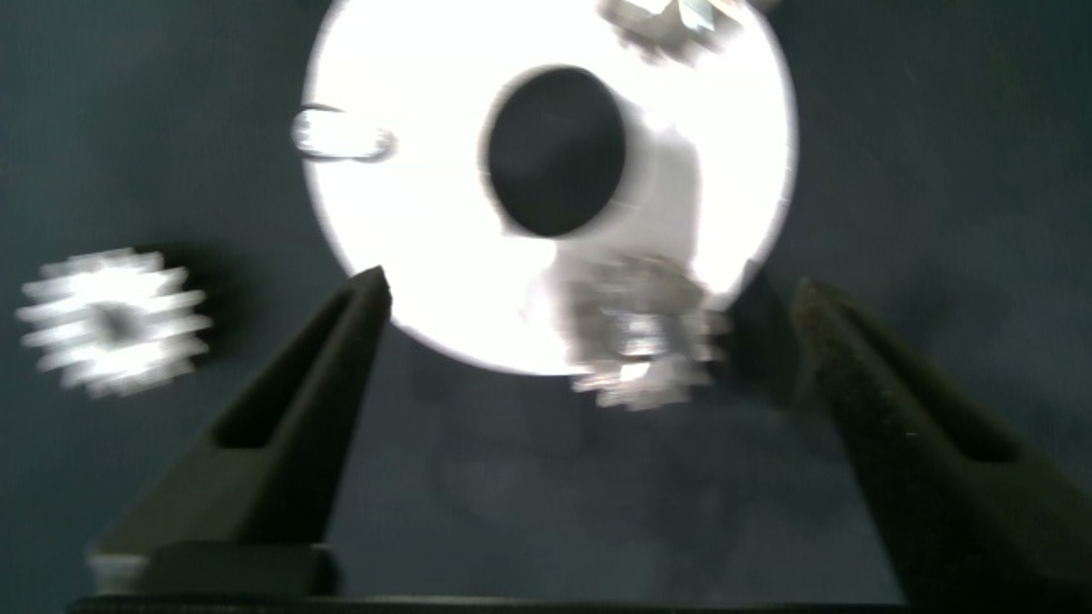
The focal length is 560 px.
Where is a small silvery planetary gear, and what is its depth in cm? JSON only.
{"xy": [645, 330], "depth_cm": 15.2}
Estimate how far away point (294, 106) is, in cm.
16.9
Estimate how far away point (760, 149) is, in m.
0.163
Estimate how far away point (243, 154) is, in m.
0.172
